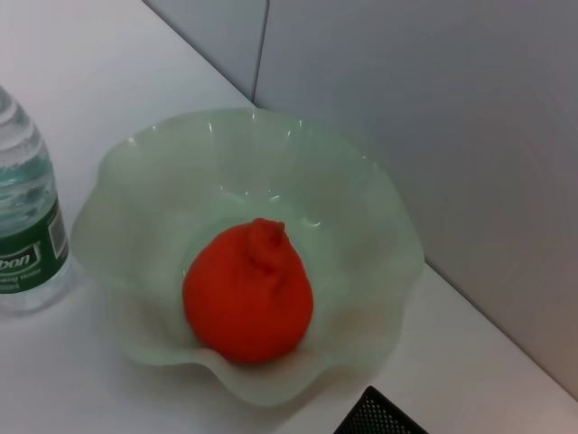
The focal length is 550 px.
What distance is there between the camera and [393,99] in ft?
1.270

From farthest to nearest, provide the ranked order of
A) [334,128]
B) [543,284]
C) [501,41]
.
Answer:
[334,128] → [543,284] → [501,41]

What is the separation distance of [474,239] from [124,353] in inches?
9.76

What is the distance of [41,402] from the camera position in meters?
0.307

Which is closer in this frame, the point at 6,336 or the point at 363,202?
the point at 6,336

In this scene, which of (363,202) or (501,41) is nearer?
(501,41)

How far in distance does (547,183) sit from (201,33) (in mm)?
340

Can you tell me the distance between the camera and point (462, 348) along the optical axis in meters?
0.381

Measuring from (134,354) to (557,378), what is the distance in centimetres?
28.6

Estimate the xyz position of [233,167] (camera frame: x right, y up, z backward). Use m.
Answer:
(-0.046, 0.038, -0.410)

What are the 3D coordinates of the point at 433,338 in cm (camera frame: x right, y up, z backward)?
(9.6, -8.4, -38.2)

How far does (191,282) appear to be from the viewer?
33.7 cm

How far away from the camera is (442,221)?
40.6 cm

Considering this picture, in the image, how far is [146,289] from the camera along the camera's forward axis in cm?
35.0

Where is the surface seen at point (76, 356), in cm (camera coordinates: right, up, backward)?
(-12.9, -8.2, -32.6)

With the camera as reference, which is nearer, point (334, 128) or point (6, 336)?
point (6, 336)

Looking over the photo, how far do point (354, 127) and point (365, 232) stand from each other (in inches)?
3.45

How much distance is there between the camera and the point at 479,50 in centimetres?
32.4

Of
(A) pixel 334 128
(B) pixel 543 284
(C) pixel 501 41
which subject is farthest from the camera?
(A) pixel 334 128

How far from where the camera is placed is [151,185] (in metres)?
0.378

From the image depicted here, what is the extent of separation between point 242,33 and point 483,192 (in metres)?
0.247

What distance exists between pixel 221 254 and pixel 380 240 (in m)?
0.117

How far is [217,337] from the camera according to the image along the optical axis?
0.313m
